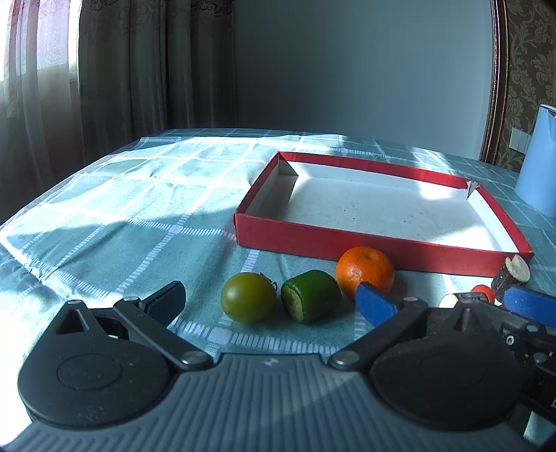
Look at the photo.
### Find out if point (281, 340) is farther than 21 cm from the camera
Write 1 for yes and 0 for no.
0

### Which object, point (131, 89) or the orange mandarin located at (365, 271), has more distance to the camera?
point (131, 89)

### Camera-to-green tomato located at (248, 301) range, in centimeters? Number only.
15.0

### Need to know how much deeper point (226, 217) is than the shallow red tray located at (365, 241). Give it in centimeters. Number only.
7.6

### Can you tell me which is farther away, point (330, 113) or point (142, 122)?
point (330, 113)

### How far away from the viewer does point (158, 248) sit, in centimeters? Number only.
22.5

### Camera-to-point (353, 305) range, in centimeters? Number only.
17.7

